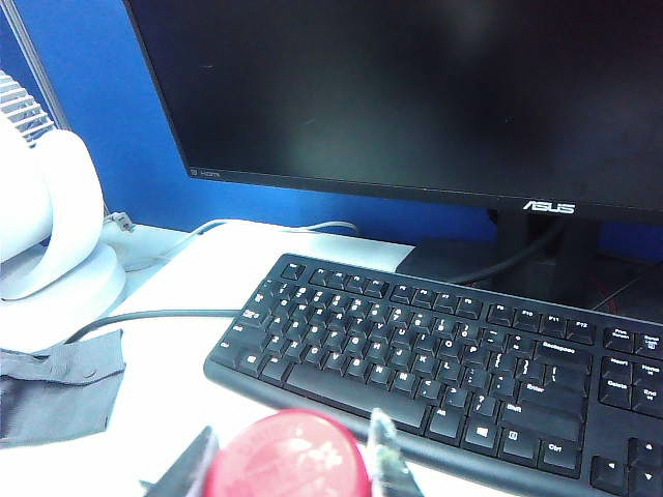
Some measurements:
(1) distance from fingertips to the cap at 285,458?
Solution: 0.8 cm
